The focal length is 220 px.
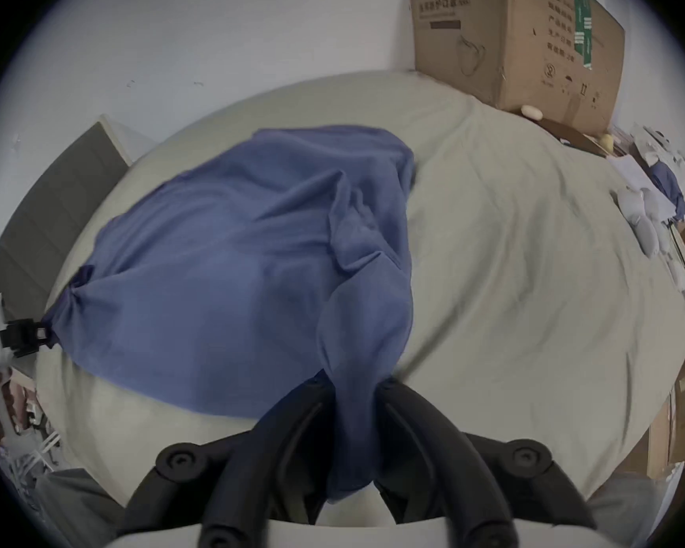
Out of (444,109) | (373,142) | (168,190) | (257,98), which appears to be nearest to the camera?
(373,142)

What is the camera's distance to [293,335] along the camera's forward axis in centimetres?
13.1

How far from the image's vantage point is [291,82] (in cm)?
71.2

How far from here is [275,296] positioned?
14.5 cm

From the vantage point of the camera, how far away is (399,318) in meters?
0.12

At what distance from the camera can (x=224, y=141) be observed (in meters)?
0.38

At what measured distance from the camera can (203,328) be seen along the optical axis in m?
0.15

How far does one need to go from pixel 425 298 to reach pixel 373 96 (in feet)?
1.55

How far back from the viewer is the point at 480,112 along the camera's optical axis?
308mm

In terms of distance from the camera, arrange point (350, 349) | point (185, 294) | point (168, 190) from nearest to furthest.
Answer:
point (350, 349) < point (185, 294) < point (168, 190)

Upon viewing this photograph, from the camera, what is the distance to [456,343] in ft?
0.39

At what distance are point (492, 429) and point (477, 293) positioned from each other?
0.09 meters

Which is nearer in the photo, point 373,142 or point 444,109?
point 373,142

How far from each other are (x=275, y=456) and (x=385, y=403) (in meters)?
0.04

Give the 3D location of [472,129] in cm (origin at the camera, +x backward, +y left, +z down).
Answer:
(-25.7, -19.4, -22.1)

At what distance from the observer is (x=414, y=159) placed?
220 mm

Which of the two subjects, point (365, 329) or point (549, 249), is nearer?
point (365, 329)

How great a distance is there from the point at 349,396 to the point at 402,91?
60.6 cm

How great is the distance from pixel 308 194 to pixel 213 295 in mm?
112

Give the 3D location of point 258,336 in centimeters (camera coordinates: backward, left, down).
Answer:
(-13.6, 5.5, 4.1)

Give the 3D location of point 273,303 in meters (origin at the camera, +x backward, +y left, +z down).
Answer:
(-0.143, 0.046, 0.019)

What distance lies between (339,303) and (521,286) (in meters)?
0.13

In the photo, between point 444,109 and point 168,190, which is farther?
point 444,109
